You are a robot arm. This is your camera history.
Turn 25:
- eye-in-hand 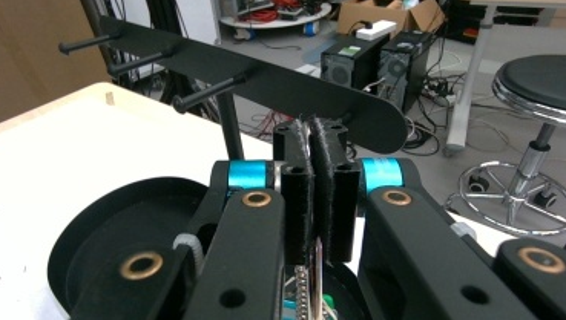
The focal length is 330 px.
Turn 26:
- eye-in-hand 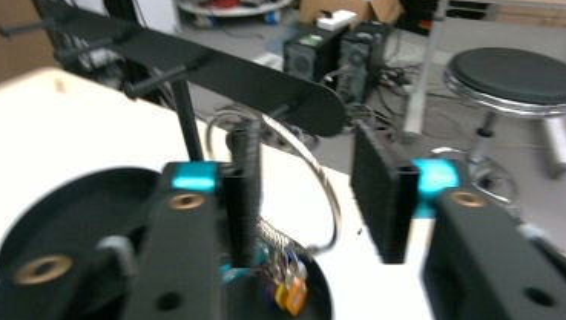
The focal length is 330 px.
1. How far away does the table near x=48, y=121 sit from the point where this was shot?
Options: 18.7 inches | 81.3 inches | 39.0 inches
18.7 inches
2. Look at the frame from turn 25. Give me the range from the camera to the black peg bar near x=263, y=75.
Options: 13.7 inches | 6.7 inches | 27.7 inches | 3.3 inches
6.7 inches
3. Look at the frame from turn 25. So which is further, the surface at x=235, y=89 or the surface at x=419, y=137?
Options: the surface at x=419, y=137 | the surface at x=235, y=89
the surface at x=419, y=137
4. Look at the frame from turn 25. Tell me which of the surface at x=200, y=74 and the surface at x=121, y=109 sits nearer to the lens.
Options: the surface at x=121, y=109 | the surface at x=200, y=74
the surface at x=200, y=74
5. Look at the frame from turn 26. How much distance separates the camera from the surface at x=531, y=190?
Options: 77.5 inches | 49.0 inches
49.0 inches
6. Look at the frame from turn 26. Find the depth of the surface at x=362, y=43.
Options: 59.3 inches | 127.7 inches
59.3 inches
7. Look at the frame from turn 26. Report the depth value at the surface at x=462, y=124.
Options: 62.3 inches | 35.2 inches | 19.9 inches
62.3 inches
